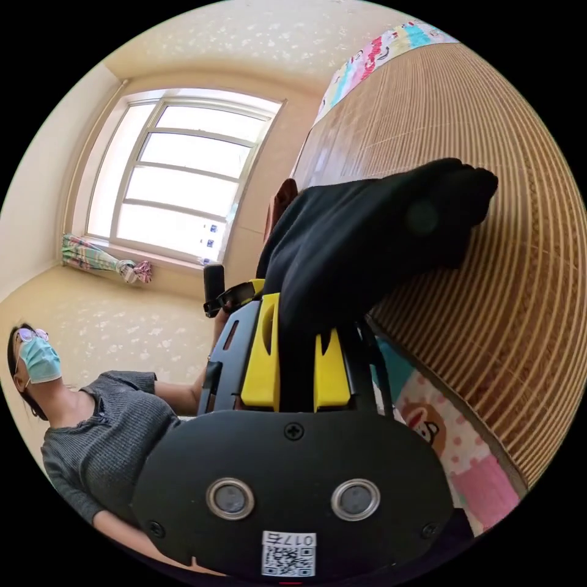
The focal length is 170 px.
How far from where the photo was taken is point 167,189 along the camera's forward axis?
1169mm

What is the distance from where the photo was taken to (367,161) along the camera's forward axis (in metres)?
0.247

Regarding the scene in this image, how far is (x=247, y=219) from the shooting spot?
131.5 centimetres

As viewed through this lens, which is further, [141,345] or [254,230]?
[254,230]

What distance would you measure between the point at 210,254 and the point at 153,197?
87.5cm

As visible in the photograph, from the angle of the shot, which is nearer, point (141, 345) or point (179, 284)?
point (141, 345)

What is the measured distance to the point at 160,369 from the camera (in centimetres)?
80.2

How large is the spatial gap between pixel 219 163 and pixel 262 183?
52.8 centimetres

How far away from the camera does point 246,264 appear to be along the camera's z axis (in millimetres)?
1486

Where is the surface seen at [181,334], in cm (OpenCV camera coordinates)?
(-83.1, 25.7, 111.3)

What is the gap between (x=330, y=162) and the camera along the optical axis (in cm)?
41.2

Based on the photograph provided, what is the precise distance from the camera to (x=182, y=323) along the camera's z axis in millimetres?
1218

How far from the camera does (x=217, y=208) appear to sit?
1359 millimetres

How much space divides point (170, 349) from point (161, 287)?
78.1 centimetres

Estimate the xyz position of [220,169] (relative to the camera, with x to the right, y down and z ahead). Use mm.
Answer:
(-664, -1210, 1225)

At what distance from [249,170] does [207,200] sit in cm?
48.0

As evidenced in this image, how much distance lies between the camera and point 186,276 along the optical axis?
142.2 centimetres

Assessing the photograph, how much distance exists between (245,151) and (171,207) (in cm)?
87.1

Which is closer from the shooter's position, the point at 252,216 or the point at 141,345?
the point at 141,345

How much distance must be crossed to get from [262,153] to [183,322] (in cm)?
153.1

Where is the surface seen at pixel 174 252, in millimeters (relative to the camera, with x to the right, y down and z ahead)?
(-1138, -459, 1392)
